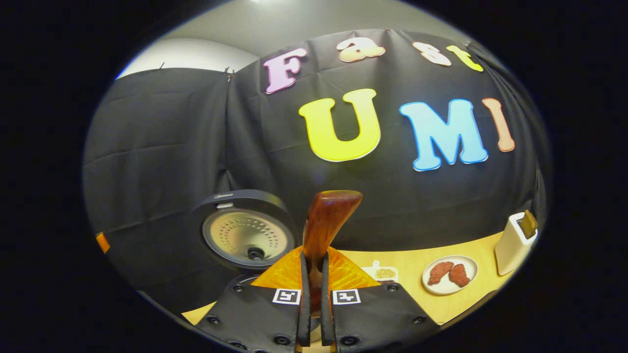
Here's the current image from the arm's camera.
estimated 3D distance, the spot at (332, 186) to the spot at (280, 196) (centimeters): 27
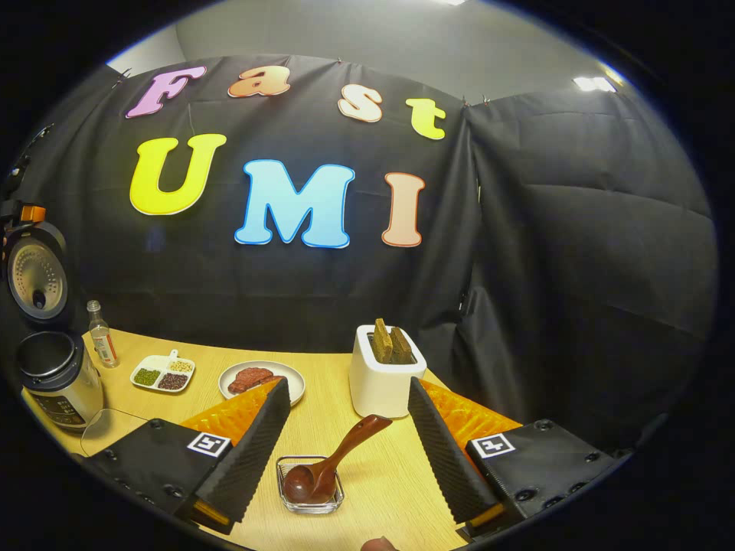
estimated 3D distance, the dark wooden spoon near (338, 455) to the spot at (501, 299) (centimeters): 84
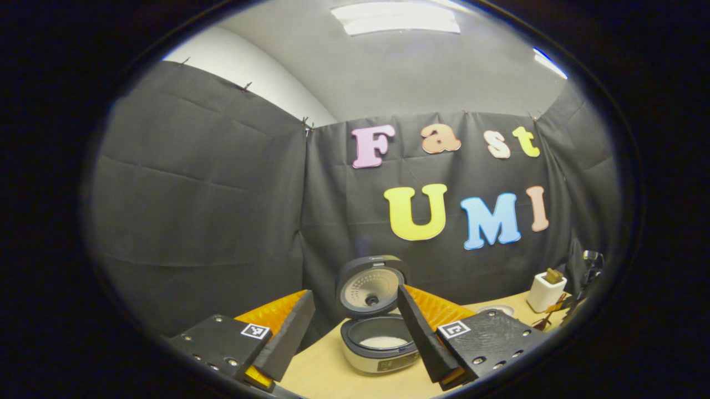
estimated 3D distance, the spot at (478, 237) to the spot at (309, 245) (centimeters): 96
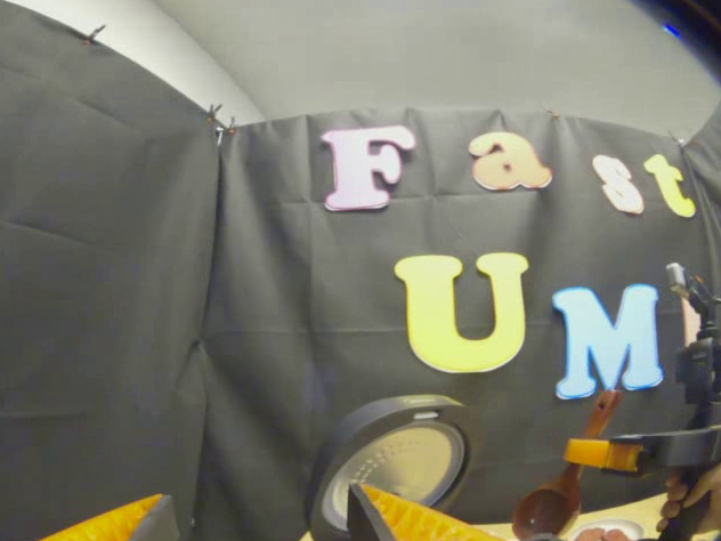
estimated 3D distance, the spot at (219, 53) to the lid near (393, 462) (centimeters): 291
